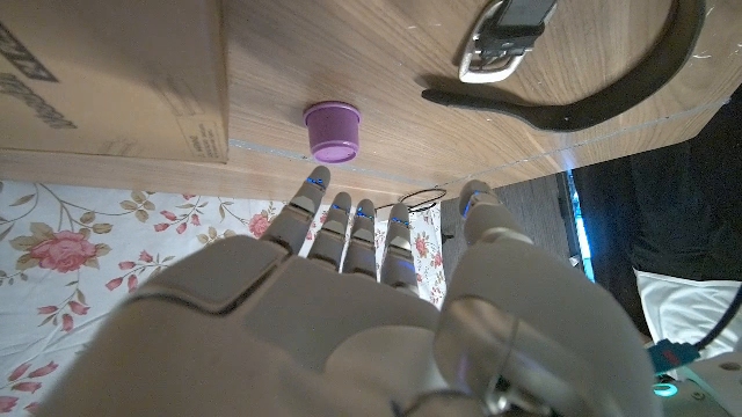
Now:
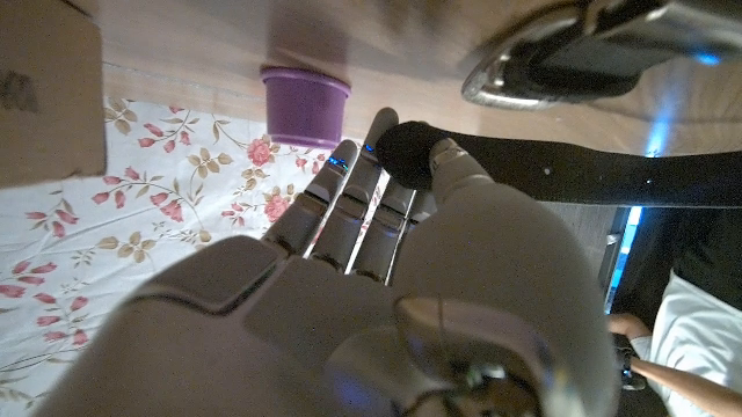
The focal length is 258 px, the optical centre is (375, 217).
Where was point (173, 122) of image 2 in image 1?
[186, 207]
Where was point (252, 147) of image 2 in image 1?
[253, 222]
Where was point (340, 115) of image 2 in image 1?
[356, 128]
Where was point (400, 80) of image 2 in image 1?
[394, 97]
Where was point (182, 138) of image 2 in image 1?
[193, 220]
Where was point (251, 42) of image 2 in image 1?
[317, 77]
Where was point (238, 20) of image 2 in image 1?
[320, 59]
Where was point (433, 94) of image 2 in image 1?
[412, 107]
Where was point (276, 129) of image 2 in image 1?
[320, 140]
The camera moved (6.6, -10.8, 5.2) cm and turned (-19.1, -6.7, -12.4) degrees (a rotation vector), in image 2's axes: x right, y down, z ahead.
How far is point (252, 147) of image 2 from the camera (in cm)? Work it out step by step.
In image 1: (253, 222)
Lens distortion: small
With the camera's turn undone = (253, 222) rotated by (19.1, 6.7, 12.4) degrees = (293, 111)
Disparity in x = 293 - 252 = 41 px
Pixels from centre = 293 - 375 = -82 px
Depth = (focal length * move right - pixels from centre * move ahead) / disparity = (258 * 6.6 - (-82) * 5.2) / 41 = (1702.8 - (-426.4)) / 41 = 2129.2 / 41 = 51.9 cm
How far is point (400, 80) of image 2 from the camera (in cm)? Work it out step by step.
In image 1: (394, 97)
Lens distortion: small, but non-square pixels can throw off triangulation
Depth ~ 15.9 cm
